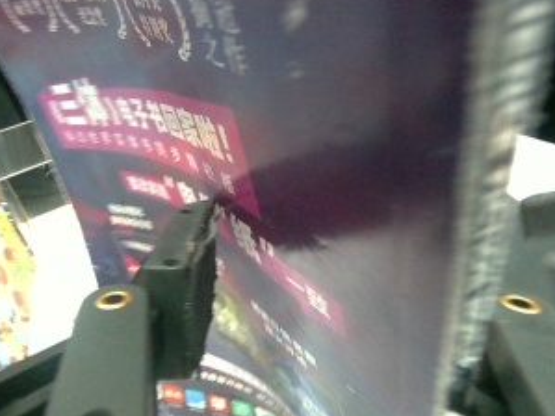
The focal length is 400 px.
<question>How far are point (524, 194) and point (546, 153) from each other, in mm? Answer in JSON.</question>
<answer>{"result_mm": 92}</answer>
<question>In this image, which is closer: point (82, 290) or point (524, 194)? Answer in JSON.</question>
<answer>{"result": "point (82, 290)"}</answer>
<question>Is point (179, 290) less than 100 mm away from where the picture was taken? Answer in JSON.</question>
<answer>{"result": true}</answer>
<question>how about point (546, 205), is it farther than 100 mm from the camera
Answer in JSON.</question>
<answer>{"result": true}</answer>
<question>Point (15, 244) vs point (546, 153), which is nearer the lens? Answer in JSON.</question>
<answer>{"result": "point (15, 244)"}</answer>
